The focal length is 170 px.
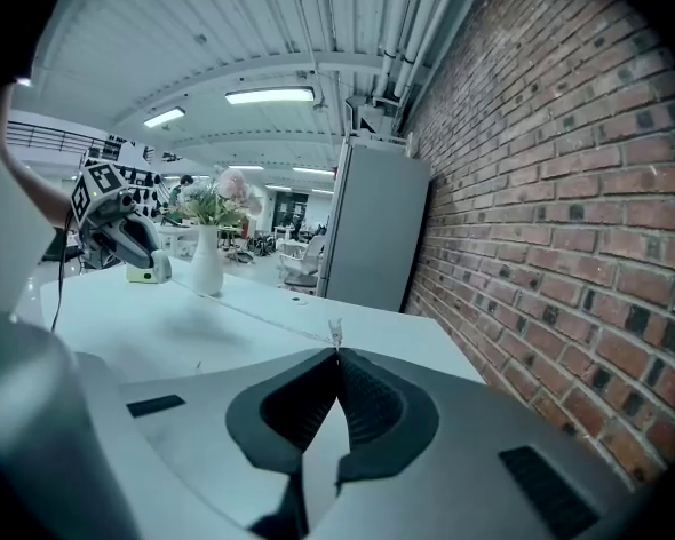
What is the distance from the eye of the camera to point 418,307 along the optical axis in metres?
0.974

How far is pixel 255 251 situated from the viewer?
4.367 meters

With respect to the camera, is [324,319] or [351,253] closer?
[324,319]

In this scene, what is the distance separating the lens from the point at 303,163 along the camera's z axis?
371.1cm

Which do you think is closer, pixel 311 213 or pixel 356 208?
pixel 356 208

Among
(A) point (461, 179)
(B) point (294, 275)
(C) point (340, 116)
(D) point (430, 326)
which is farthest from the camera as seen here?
(C) point (340, 116)

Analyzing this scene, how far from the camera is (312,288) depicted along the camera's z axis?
169.6cm

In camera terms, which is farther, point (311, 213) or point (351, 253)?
point (311, 213)

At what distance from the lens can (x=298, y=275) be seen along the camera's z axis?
2.062 m

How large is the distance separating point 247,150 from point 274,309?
4.701 meters

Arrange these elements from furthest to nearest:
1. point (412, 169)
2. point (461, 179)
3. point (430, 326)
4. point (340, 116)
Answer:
1. point (340, 116)
2. point (412, 169)
3. point (461, 179)
4. point (430, 326)

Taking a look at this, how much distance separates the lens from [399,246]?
99.6 cm

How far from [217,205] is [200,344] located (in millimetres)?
330

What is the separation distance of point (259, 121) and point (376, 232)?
3.726 metres

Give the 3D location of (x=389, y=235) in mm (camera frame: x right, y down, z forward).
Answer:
(307, -205, 985)

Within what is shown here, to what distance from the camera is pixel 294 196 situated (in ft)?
13.028

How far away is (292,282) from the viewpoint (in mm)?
1779

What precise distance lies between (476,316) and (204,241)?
0.881 m

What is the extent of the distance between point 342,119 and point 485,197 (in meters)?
3.056

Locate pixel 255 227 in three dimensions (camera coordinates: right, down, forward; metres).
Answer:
(-2.154, -1.122, 4.242)

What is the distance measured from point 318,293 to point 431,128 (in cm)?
148.2

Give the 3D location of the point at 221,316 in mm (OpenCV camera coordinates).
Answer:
(-280, 114, 369)

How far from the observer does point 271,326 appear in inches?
15.09
